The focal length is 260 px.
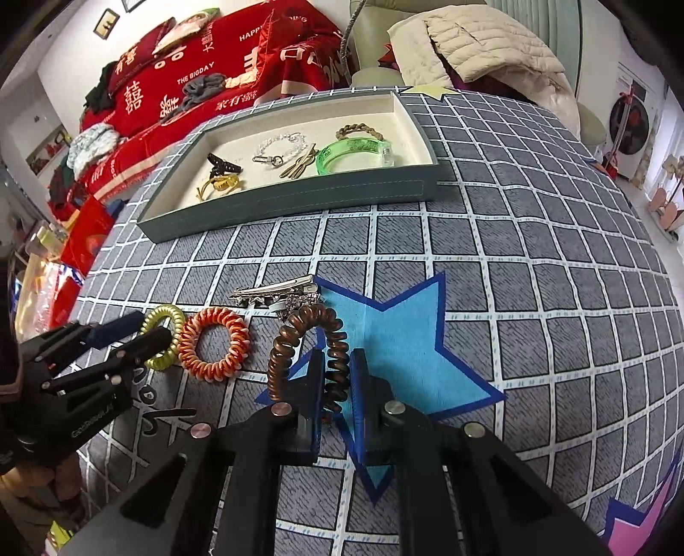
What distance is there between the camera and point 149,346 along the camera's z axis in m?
0.15

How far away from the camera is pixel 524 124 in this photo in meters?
0.26

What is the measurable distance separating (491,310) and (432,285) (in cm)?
4.2

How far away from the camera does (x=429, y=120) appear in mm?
277

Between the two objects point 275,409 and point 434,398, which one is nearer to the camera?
point 275,409

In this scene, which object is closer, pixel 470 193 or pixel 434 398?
pixel 434 398

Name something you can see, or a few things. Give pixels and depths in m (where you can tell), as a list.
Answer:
- clear bead bracelet (279, 146)
- brown chain bracelet (357, 128)
- black clip (222, 165): 0.258 m
- brown spiral hair tie (305, 355)
- checked cloth (513, 300): 0.143 m
- grey-green jewelry tray (299, 201): 0.202 m

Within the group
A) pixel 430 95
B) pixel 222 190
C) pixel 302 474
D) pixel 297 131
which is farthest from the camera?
pixel 430 95

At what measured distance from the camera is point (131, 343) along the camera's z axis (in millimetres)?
139

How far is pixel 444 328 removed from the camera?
0.14 meters

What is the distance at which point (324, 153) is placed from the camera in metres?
0.24

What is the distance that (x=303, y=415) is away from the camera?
0.07m

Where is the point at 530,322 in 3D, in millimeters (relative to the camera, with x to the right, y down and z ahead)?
(125, 19, 133)

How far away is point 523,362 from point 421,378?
0.07m

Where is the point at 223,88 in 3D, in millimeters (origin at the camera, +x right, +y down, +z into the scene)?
(-598, -1095, 1001)

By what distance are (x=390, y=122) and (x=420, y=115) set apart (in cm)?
5.2

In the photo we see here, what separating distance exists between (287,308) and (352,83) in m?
0.81

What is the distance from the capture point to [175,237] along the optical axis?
9.20 inches
